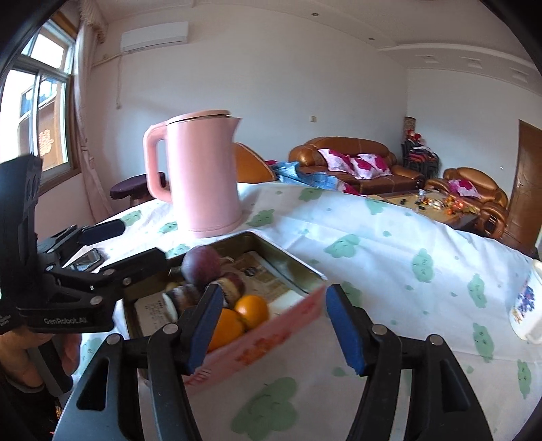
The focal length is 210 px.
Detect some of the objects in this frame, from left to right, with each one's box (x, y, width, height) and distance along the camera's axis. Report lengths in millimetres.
- purple stool: [110, 172, 57, 35]; 1553 mm
- pink electric kettle: [143, 110, 99, 128]; 348 mm
- orange fruit: [207, 308, 38, 44]; 147 mm
- brown leather armchair: [233, 142, 44, 42]; 1291 mm
- orange fruit: [234, 295, 35, 35]; 191 mm
- brown leather sofa: [288, 137, 137, 58]; 2395 mm
- pink floral pillow: [318, 149, 36, 26]; 2271 mm
- pink floral pillow: [337, 181, 24, 15]; 1567 mm
- pink floral pillow: [350, 157, 30, 22]; 2368 mm
- pink floral pillow: [357, 154, 36, 22]; 2603 mm

